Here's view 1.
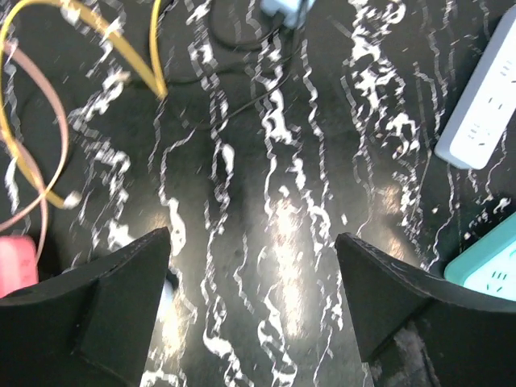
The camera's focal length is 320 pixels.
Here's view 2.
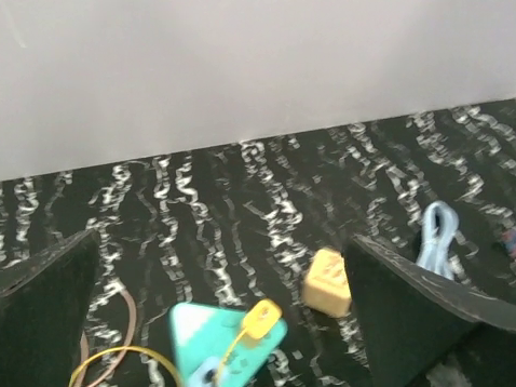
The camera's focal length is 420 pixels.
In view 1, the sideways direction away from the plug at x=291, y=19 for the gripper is left.
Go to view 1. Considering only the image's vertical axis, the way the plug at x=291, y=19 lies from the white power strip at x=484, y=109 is up.
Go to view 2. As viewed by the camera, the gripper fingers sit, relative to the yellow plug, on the left.
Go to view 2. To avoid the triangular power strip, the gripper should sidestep right.
